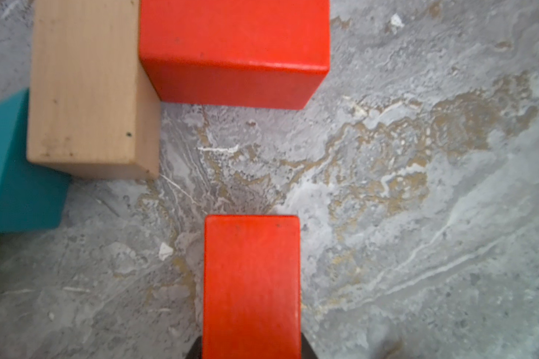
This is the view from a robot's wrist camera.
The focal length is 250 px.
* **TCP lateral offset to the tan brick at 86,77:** Left 5 cm
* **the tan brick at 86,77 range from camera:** 7 cm
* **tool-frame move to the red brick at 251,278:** Right 0 cm, then up 3 cm, then back 0 cm
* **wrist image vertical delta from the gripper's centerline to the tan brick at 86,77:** Up 9 cm
